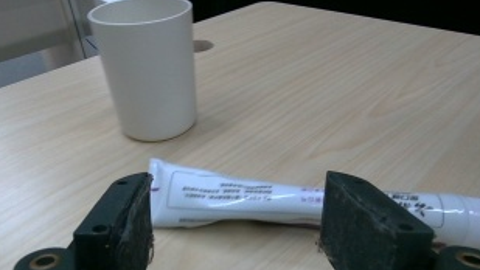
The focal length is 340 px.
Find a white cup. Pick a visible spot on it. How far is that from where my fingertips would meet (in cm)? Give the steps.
Where the fingertips would meet: at (241, 191), depth ≈ 11.2 cm
White cup: at (146, 64), depth ≈ 23.5 cm
Forward = object depth - fingertip depth = 23.5 - 11.2 = 12.3 cm
Right of the fingertips ≈ -5.5 cm
Down from the fingertips ≈ -8.2 cm
Total distance = sqrt(forward^2 + right^2 + down^2) = sqrt(12.3^2 + (-5.5)^2 + (-8.2)^2) = 15.8 cm
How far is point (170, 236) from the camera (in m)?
0.203
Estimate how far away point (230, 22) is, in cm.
53.4
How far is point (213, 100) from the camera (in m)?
0.331
